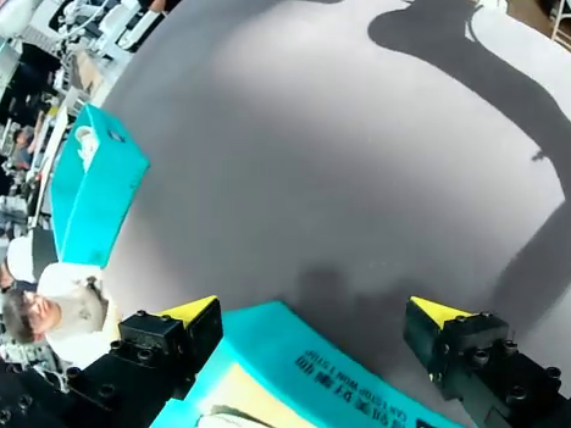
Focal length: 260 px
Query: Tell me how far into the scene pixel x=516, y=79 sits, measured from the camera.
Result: 22.6 centimetres
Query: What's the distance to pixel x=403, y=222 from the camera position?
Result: 28.1 centimetres
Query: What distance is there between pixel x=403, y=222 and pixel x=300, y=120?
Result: 20.8 centimetres
